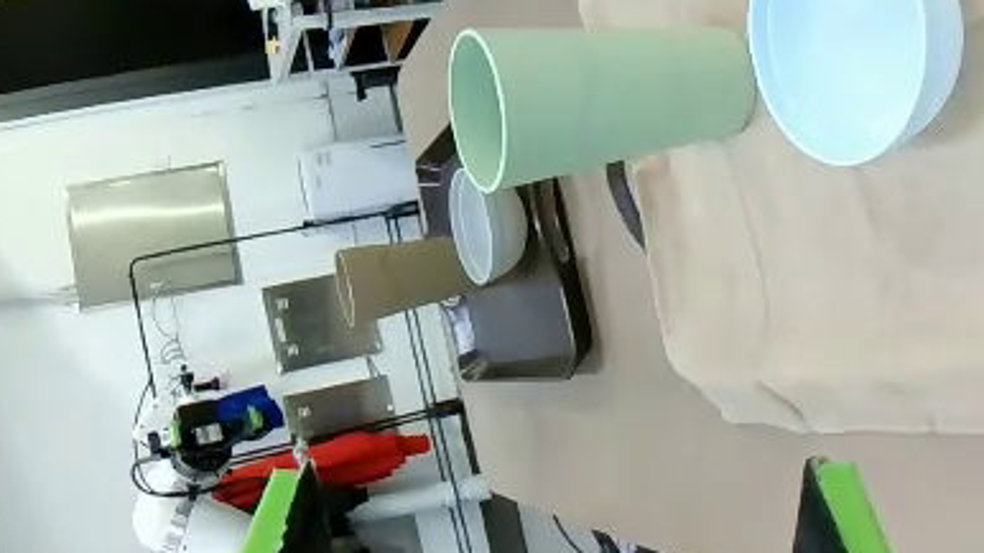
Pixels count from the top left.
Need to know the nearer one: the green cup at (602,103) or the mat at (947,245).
mat
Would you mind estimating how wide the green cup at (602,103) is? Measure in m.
0.072
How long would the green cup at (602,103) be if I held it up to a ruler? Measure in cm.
17.0
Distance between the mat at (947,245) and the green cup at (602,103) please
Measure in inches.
7.2
